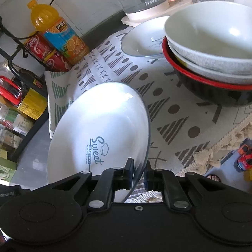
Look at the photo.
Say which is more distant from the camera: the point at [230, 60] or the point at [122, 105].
The point at [122, 105].
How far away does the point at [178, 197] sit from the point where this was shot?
About 5.9cm.
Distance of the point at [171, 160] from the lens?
About 17.9cm.
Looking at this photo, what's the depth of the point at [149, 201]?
About 17.5cm.
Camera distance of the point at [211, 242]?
About 3.0cm.
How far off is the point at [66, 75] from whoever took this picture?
About 42.4cm.
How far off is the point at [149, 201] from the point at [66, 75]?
About 42.7cm.
